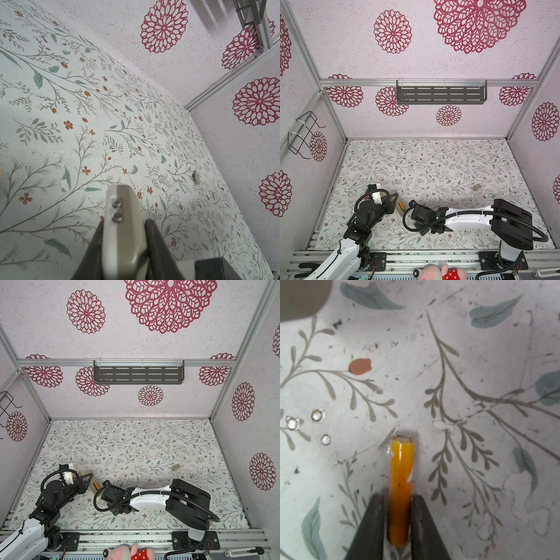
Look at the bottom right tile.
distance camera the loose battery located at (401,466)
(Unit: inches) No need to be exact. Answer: 4in.
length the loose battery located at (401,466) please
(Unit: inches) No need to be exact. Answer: 2in.
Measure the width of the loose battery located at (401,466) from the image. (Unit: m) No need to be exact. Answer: 0.01m.
